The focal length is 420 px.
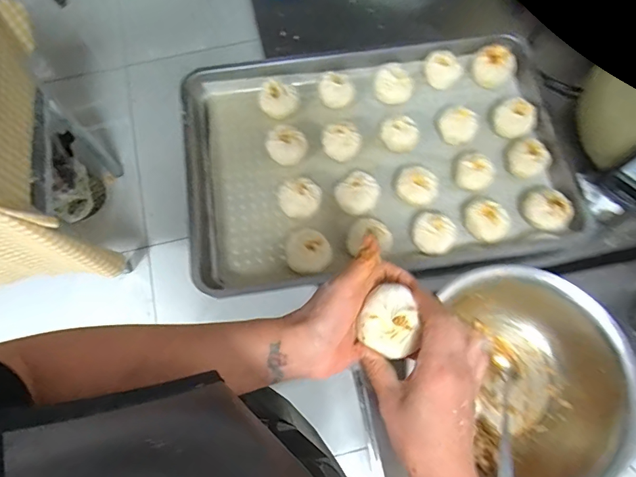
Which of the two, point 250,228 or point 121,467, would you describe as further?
point 250,228

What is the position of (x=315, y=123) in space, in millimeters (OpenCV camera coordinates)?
(-4, -196, 716)

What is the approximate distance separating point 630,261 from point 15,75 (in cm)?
122.9

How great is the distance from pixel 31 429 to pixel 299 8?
0.798 metres

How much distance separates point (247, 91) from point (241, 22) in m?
1.185

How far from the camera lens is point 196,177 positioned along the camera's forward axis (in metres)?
0.650

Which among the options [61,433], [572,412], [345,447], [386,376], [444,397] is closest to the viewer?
[61,433]

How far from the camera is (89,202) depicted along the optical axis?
137.0 centimetres

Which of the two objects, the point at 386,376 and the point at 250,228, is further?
the point at 250,228

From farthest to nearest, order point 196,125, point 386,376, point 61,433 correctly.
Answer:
point 196,125
point 386,376
point 61,433

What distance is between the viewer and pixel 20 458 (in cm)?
17.8

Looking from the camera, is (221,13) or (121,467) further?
(221,13)

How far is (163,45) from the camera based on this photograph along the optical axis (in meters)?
1.770

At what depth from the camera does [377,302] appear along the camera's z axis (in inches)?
14.73

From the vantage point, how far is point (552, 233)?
622mm

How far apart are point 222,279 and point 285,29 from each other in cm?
47.3

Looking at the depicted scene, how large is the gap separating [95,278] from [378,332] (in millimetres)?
1374

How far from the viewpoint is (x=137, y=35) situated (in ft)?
5.800

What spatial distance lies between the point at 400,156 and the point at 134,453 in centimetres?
58.2

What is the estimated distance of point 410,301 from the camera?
0.375 meters

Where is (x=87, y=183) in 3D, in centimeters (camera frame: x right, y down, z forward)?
(-75.1, -17.9, 137.4)

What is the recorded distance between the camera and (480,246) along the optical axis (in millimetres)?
619

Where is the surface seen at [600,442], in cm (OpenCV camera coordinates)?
(33.4, 24.2, 49.9)
